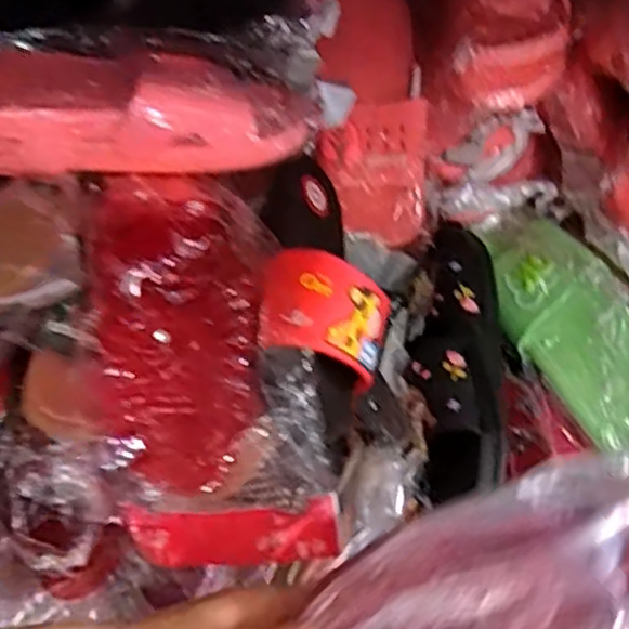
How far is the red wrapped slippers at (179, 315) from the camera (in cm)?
48.0
